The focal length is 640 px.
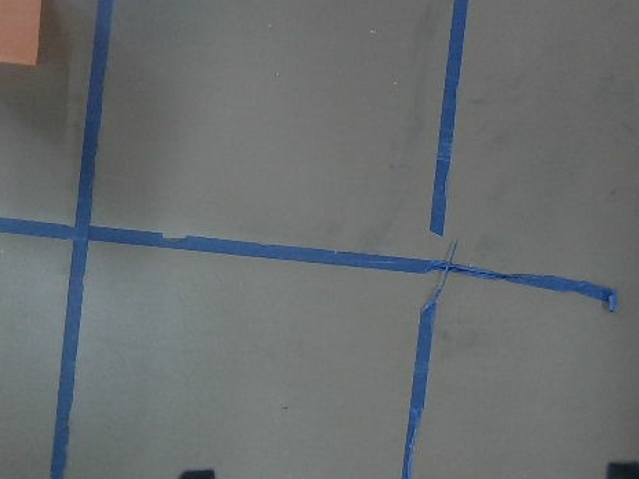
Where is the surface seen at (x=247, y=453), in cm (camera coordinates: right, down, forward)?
(-5.1, 15.1, 45.2)

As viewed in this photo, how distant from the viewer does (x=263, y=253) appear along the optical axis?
0.449 meters

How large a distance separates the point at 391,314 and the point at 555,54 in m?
0.217

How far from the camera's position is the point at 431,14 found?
44.5 cm

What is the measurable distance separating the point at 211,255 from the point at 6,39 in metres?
0.184

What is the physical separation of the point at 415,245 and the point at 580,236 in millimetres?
119

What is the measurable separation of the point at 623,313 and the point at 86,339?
1.247 ft

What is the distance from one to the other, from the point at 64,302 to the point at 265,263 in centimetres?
14.0

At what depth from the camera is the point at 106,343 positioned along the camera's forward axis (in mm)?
451

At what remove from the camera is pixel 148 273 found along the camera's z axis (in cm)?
45.0

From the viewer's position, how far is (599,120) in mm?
446

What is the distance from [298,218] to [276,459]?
171 millimetres

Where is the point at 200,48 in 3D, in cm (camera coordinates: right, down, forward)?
(-8.1, -13.1, 44.7)

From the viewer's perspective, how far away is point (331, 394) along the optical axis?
451mm

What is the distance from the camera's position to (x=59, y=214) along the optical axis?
1.475ft

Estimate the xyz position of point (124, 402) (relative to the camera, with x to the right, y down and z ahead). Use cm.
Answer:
(-13.5, 11.4, 45.2)

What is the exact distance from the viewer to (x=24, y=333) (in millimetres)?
451

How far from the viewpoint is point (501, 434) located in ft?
1.477
